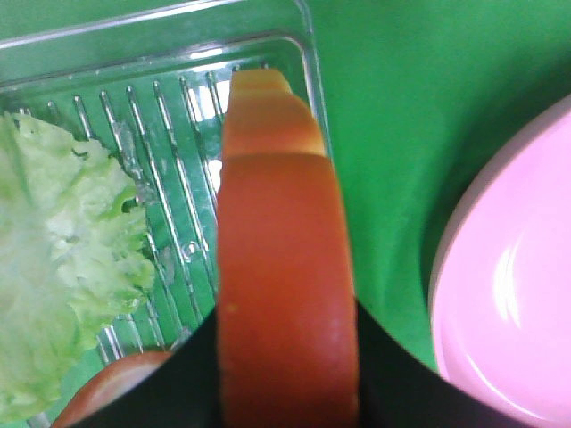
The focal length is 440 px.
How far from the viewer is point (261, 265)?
0.061 meters

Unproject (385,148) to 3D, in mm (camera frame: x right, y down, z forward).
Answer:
(44, -20, 190)

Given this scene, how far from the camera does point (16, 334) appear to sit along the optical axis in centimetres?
16.6

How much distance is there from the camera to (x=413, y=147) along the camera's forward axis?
0.190 meters

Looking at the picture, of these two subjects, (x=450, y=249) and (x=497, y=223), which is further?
(x=497, y=223)

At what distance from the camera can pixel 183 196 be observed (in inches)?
7.73

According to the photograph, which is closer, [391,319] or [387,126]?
[387,126]

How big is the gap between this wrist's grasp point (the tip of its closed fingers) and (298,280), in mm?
63

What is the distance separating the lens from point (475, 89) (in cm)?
18.3

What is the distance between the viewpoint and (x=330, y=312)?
62 mm

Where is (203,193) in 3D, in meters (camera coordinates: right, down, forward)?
(-0.036, 0.000, 0.196)

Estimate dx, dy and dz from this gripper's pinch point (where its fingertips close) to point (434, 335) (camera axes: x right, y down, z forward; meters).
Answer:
(0.063, 0.027, 0.064)

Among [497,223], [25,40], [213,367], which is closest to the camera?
[213,367]

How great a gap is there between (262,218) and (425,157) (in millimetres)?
146

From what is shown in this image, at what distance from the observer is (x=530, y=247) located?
0.201 metres

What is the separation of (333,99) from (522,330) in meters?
0.145

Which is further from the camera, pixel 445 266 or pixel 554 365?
pixel 554 365

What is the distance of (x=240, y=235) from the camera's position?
2.43 inches

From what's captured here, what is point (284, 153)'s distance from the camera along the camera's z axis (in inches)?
2.85

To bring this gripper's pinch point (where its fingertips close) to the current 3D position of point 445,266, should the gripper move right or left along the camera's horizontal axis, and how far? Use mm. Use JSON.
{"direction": "right", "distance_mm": 64}

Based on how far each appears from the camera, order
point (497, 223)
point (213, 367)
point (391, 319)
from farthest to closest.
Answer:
point (391, 319) > point (497, 223) > point (213, 367)

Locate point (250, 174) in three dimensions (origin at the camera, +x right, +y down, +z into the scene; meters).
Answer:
(-0.005, -0.003, 0.067)

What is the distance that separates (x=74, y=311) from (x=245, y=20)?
146 mm

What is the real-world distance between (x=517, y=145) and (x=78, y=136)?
0.175m

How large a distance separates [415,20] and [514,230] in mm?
101

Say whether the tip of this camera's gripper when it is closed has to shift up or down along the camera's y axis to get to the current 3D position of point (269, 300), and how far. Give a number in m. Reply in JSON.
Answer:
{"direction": "up", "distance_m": 0.017}

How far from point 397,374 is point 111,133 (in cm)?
15.6
